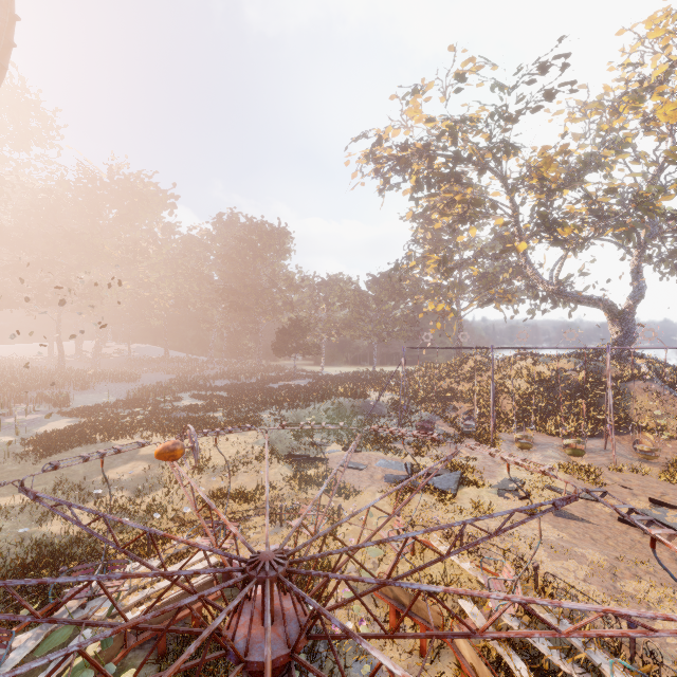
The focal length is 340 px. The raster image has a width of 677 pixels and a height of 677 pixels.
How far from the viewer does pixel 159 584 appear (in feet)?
25.8

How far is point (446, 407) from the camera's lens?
1247 inches

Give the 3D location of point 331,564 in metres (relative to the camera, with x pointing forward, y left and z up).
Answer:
(9.58, 0.19, -6.39)

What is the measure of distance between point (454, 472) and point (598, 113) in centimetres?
2846

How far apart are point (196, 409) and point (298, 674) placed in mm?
23207

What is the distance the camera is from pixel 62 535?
33.3 ft

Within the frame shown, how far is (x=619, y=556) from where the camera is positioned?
9.79 m

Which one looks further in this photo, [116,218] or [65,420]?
[116,218]

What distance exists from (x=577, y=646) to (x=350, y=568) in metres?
5.21

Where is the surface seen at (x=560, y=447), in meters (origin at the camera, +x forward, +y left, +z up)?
(21.22, -13.89, -6.86)

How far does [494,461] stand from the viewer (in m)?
18.3

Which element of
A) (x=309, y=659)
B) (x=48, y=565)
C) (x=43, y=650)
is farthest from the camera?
(x=48, y=565)

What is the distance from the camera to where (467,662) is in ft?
19.5

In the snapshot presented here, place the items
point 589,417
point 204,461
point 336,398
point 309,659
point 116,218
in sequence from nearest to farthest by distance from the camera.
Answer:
point 309,659, point 204,461, point 589,417, point 336,398, point 116,218

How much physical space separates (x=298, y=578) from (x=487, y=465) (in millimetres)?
12762

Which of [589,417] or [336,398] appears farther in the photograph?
[336,398]

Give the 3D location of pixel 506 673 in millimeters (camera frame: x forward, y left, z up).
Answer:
(6363, -3152, -6294)

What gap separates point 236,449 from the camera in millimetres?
17609

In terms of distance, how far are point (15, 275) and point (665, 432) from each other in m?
68.4

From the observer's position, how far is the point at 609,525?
1202 cm

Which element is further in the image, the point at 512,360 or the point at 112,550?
the point at 512,360

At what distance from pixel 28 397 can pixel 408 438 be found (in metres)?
34.4

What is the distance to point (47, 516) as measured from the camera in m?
11.6
